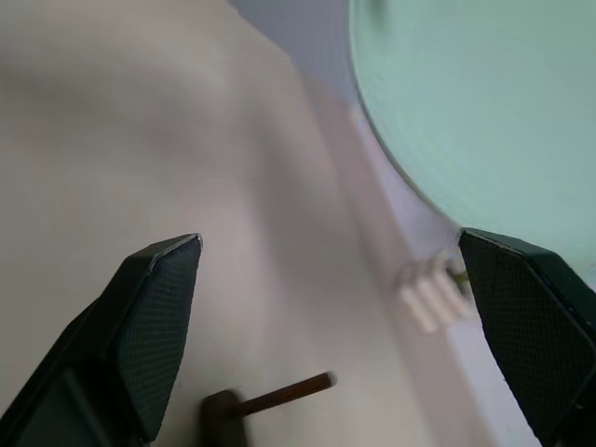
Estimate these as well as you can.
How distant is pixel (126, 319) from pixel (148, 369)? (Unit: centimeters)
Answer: 1.3 centimeters
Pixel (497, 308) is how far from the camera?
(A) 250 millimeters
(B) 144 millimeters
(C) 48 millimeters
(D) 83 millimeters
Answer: D
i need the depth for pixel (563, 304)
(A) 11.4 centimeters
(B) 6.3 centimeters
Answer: B
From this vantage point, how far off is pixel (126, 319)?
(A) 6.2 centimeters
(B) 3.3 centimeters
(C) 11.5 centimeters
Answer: A
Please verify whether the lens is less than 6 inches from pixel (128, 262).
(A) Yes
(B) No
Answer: A
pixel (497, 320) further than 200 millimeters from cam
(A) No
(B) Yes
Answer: A
